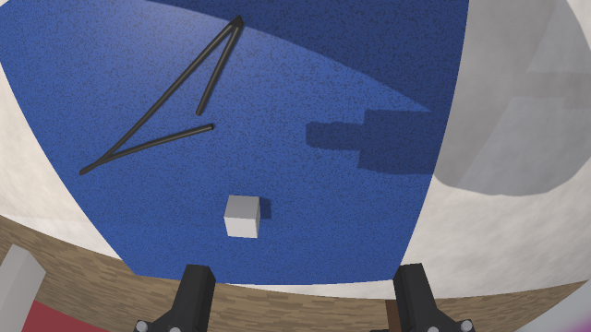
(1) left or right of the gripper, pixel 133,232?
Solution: Left.
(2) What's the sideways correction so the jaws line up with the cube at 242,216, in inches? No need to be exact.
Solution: 2 in left.
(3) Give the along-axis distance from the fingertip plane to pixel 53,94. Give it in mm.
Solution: 129 mm.
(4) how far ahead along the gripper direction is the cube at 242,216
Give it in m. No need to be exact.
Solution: 0.10 m.
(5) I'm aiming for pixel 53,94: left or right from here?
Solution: Left.
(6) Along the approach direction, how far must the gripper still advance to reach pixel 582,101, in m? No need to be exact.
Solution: 0.13 m.
